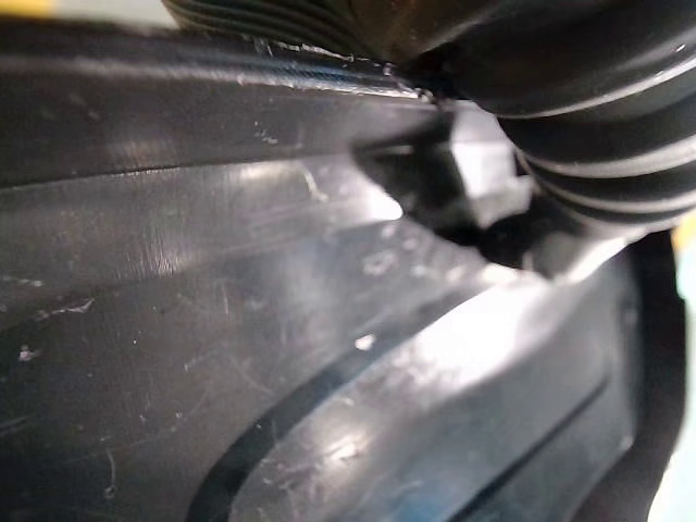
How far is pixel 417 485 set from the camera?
10.8 centimetres

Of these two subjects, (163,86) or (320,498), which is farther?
(320,498)

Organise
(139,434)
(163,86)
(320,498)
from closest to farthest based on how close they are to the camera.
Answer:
(163,86) < (139,434) < (320,498)

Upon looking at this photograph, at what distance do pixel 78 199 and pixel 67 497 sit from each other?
56mm

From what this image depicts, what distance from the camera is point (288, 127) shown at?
6.3cm

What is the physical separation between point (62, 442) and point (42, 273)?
31mm

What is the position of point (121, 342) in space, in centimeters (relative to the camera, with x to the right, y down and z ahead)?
(-4.5, 1.3, 6.2)

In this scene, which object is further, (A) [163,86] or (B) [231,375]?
(B) [231,375]

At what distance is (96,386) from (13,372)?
1.2cm

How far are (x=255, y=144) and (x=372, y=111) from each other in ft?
0.081

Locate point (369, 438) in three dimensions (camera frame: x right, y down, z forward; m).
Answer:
(0.003, 0.049, 0.096)

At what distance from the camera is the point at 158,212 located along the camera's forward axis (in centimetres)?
6.2

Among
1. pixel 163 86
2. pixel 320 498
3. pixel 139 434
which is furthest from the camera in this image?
pixel 320 498

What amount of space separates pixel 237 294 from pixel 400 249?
0.049 meters

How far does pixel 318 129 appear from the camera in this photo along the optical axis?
2.64 inches

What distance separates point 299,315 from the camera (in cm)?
8.2

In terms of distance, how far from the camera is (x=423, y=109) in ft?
0.240

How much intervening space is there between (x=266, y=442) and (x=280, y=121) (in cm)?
7.3

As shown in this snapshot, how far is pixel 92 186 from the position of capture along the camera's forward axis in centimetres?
5.7

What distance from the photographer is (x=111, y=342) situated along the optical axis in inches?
2.41

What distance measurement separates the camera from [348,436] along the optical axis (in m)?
0.092

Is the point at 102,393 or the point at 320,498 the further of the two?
the point at 320,498

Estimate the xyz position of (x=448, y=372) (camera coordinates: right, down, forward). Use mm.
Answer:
(31, 34, 113)
